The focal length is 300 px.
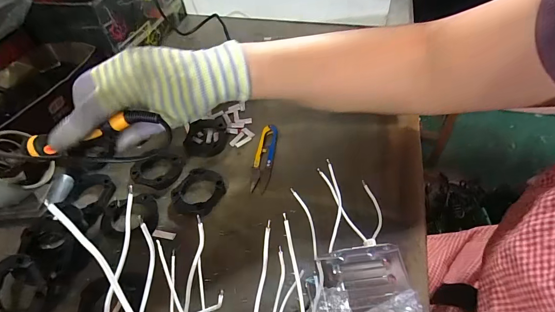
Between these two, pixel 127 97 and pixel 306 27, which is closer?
pixel 127 97

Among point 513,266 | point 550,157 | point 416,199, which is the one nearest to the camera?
point 513,266

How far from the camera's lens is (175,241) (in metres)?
0.297

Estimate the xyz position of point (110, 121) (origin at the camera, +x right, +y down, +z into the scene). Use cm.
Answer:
(-14.3, -2.9, 25.4)

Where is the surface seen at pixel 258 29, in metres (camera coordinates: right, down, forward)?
(-0.040, -0.260, 0.635)

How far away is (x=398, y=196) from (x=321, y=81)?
139 mm

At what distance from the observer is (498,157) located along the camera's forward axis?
1.343 m

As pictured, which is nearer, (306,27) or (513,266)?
(513,266)

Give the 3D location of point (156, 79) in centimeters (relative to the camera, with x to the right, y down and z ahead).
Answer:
(-9.8, -6.2, 24.4)

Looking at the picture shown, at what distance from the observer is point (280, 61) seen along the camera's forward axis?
0.295 metres

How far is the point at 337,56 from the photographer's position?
11.82 inches

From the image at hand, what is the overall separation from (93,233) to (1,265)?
0.243 feet

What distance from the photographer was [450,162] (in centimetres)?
137.1

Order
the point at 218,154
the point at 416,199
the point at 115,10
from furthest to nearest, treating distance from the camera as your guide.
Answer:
1. the point at 115,10
2. the point at 218,154
3. the point at 416,199

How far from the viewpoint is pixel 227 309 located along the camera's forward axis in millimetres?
251

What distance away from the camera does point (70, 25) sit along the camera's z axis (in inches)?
17.50

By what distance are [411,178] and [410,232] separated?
63 mm

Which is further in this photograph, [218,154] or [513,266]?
[218,154]

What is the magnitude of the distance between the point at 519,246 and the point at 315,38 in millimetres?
237

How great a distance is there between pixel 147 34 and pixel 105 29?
0.100 m

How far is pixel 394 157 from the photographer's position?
1.149 ft

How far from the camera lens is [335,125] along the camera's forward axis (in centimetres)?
40.1

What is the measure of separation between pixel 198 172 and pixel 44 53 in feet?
1.155
